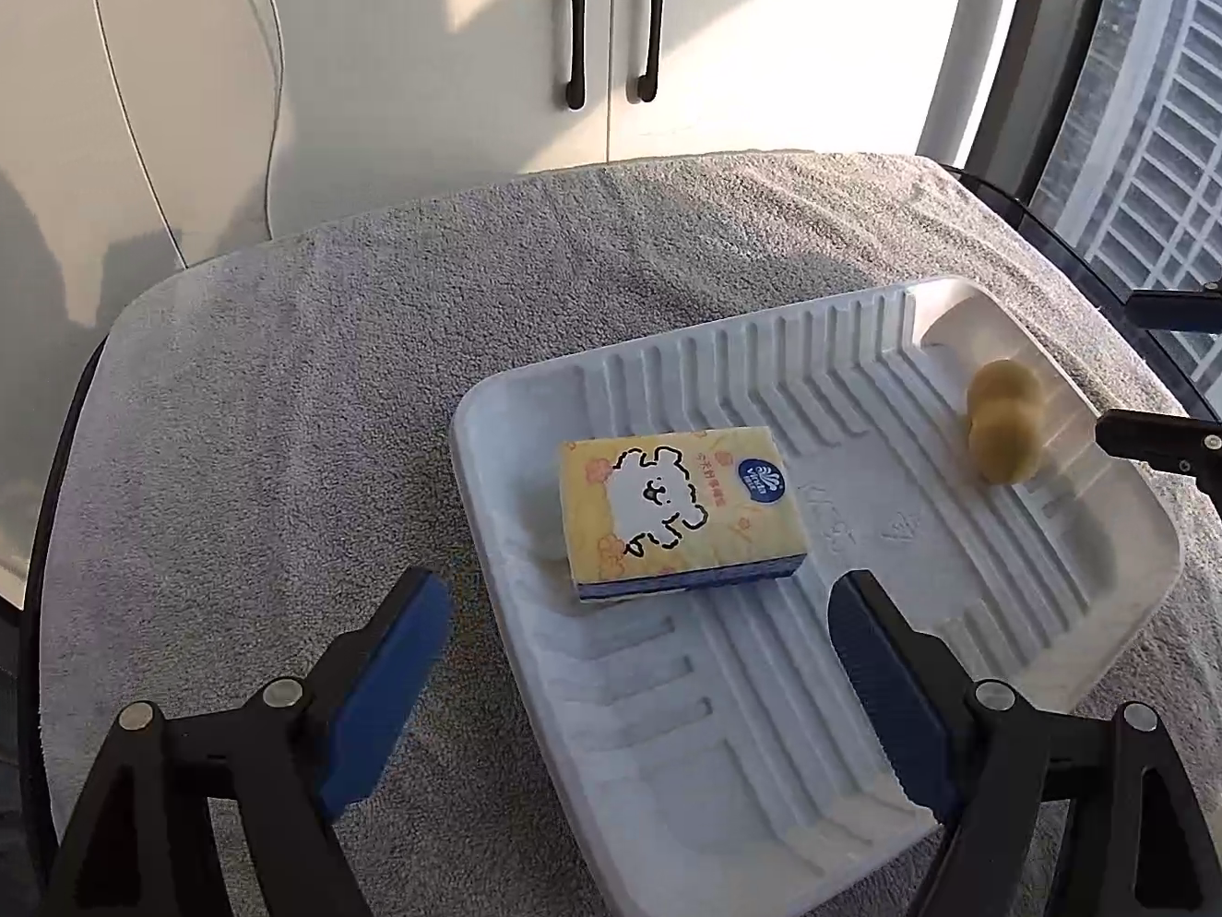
What would a ruler say the yellow tissue pack @ x=682, y=507 is, lengthwise? Give it in inches. Leave out the unit.
Answer: 2.9
What's the range from the camera to the yellow tissue pack @ x=682, y=507? Give it in inches. Leave out the unit.
Answer: 6.9
